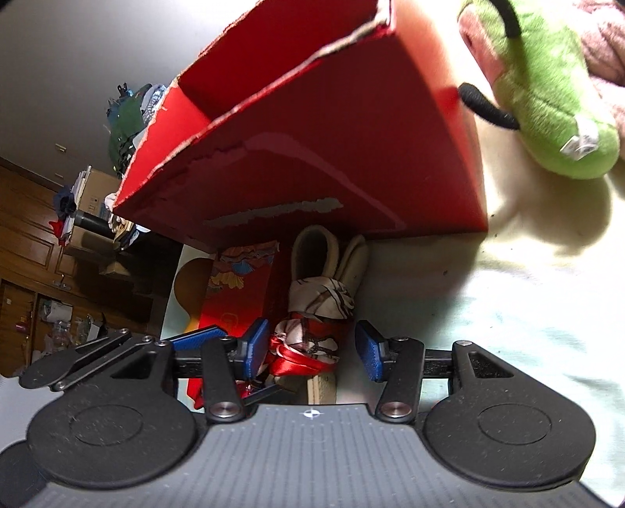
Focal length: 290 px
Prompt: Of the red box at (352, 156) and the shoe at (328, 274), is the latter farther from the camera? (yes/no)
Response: Yes

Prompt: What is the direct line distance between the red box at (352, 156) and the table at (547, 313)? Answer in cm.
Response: The distance is about 11.8 cm.

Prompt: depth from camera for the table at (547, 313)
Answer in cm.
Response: 10.5 cm or so.

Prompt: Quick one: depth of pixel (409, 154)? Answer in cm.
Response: Close to 9.6 cm.

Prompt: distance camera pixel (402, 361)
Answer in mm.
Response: Its depth is about 81 mm.

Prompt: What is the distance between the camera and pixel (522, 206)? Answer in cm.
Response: Its depth is about 12.9 cm.

